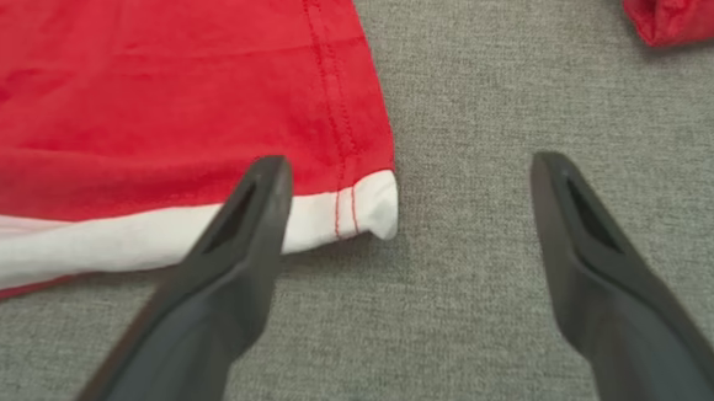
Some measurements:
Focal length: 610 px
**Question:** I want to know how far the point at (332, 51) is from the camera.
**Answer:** 20.7 cm

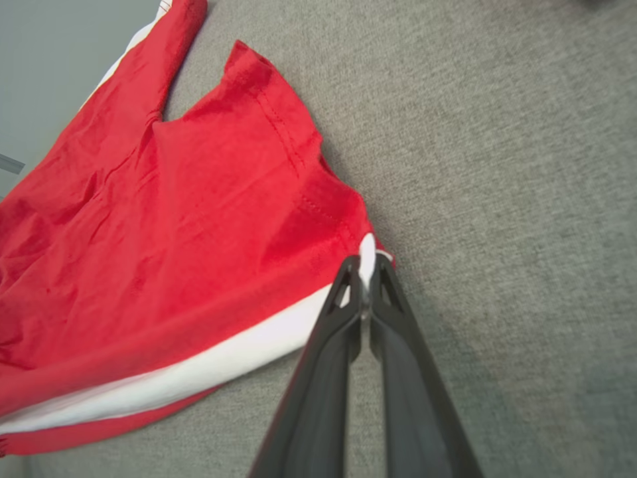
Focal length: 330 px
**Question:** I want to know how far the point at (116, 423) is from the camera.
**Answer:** 17.5 cm

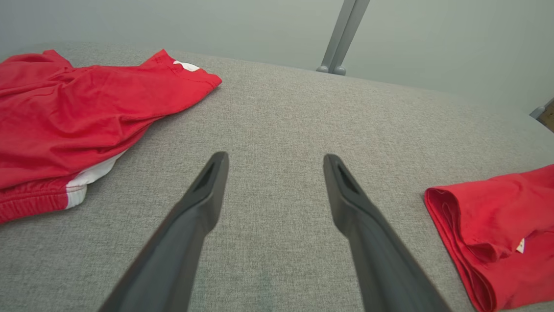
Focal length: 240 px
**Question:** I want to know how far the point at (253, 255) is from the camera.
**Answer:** 17.9 cm

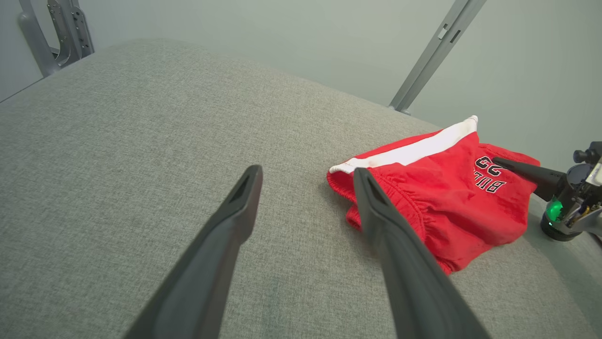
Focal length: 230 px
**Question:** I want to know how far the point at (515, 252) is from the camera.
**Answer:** 24.6 cm

